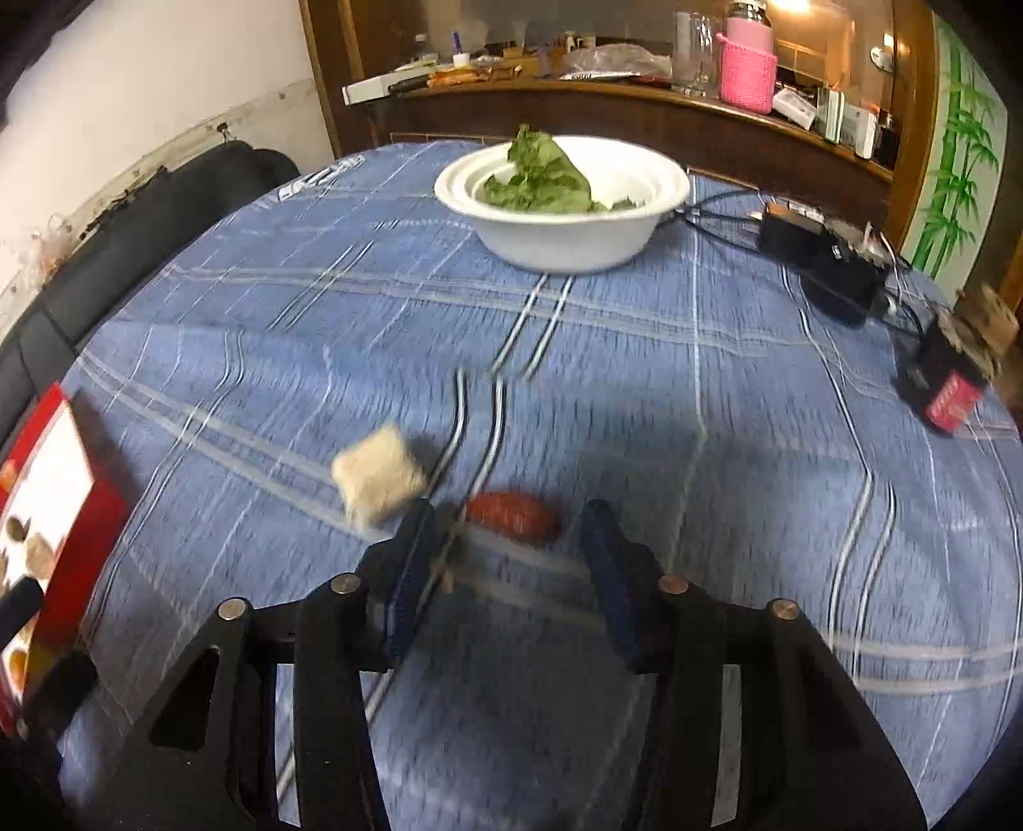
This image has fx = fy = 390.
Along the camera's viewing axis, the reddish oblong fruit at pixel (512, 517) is 11.8 cm out.
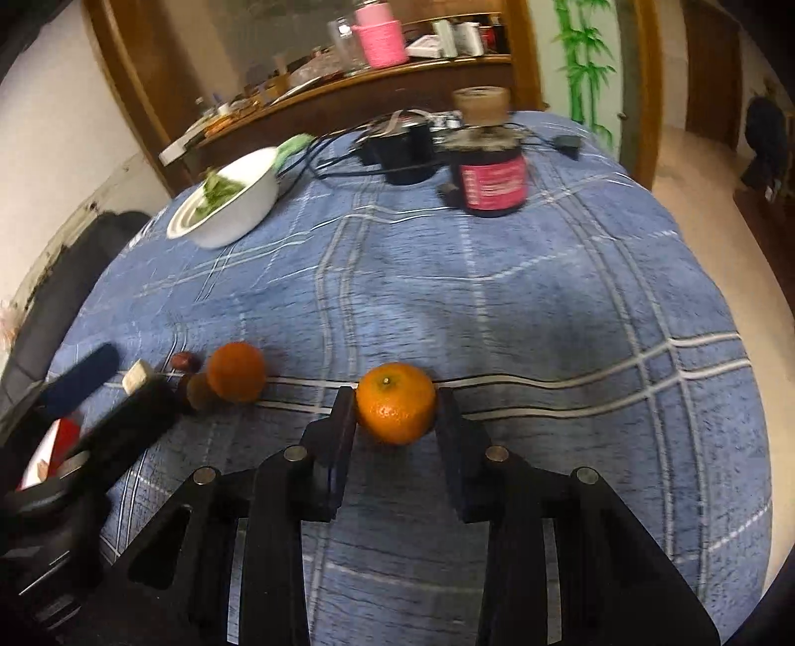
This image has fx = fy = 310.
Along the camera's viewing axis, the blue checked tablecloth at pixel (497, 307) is 14.7 cm out.
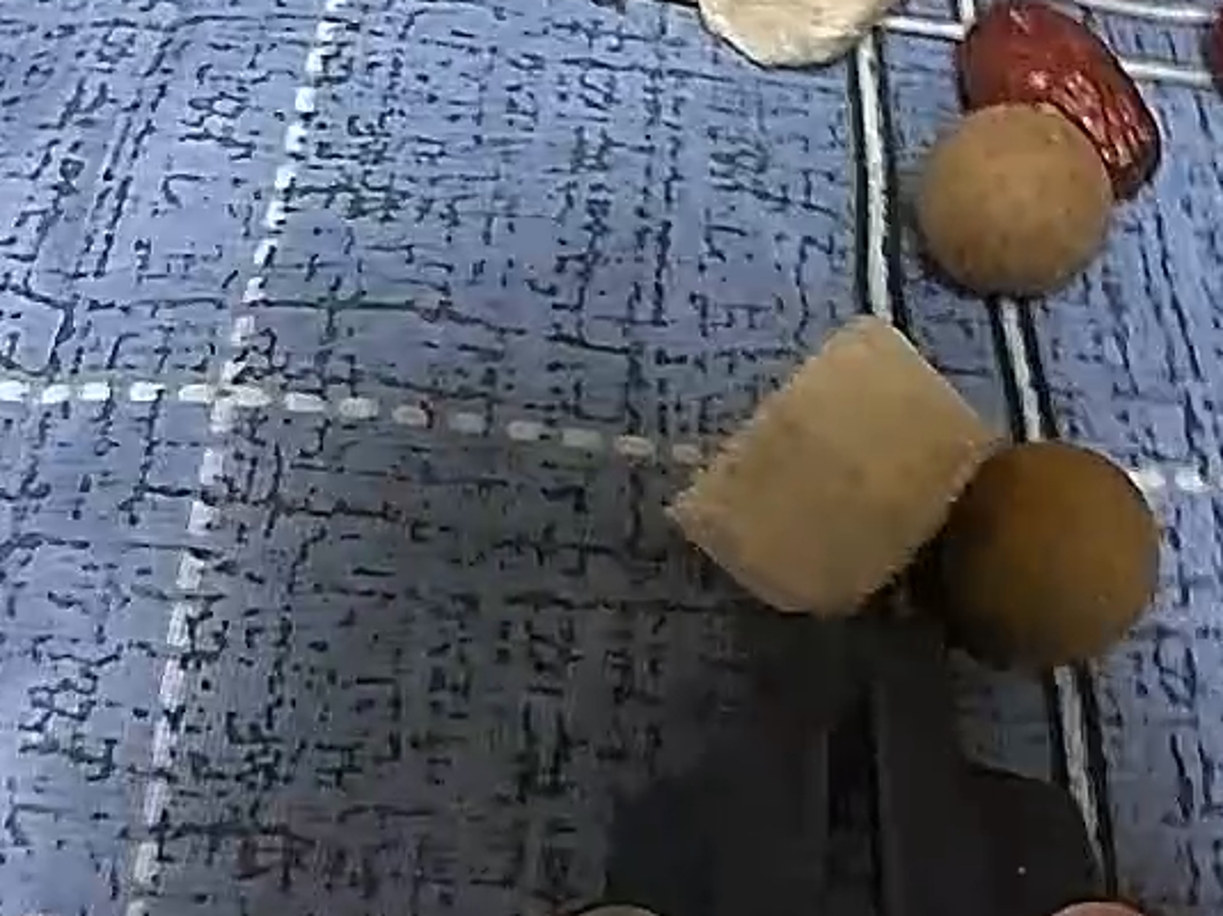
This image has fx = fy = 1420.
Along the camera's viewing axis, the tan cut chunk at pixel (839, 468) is 12.4 cm out.
